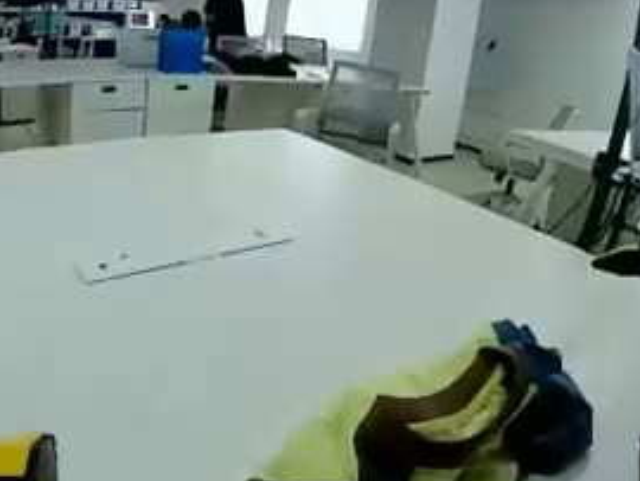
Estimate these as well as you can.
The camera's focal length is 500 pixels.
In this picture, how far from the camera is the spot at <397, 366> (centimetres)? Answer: 46.0 cm
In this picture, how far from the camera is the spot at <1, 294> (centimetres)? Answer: 46.3 cm
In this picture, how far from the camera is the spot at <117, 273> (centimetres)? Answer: 54.0 cm
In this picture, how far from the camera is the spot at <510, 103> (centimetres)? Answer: 477.5 cm
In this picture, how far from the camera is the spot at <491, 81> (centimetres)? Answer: 486.9 cm
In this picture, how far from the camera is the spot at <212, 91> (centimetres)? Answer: 259.8 cm
